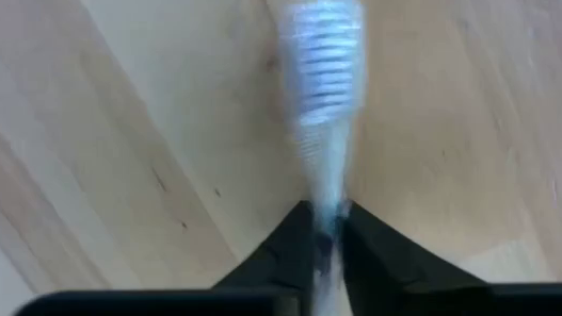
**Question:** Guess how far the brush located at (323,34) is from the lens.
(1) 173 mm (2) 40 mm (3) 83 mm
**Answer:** 3

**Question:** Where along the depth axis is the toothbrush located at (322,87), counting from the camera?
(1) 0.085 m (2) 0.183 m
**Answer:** 1

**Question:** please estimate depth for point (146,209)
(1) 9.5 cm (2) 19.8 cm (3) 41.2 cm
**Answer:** 1

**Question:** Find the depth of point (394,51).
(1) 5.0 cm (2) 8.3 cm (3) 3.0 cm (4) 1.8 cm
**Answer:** 2

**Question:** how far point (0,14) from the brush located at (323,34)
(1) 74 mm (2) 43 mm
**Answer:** 1

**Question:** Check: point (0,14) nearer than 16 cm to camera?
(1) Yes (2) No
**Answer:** 1

